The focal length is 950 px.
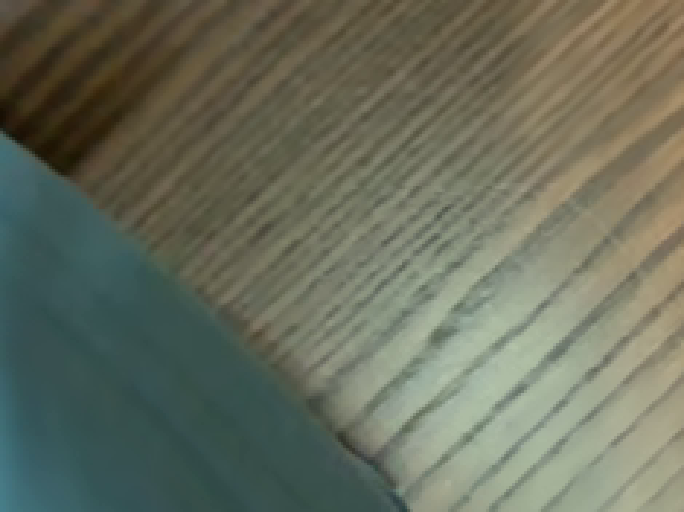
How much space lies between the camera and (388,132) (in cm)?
17.5

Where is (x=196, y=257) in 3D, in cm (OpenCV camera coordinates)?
(-2.5, 0.1, 17.7)

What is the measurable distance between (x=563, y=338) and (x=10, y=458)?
10.9 cm

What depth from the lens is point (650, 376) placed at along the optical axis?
205 mm

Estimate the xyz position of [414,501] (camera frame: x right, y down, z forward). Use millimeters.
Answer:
(16, 54, 205)

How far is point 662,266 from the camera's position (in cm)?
19.6

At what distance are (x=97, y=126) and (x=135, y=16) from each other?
1.9cm

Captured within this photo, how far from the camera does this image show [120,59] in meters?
0.163

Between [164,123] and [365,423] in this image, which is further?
[365,423]

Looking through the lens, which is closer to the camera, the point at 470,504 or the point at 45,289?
the point at 45,289

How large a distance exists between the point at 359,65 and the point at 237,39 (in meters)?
0.021

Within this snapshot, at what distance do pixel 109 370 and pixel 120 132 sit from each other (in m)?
0.041

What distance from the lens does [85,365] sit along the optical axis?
0.169m

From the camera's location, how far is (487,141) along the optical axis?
179 millimetres

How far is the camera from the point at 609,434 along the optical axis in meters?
0.209

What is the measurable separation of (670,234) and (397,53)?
2.78 inches

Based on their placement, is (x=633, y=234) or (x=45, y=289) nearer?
(x=45, y=289)

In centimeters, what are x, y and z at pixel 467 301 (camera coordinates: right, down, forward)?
(2.6, 0.9, 19.0)

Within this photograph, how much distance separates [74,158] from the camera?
0.167 metres

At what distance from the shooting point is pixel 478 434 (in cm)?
20.2

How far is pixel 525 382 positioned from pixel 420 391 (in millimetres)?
23
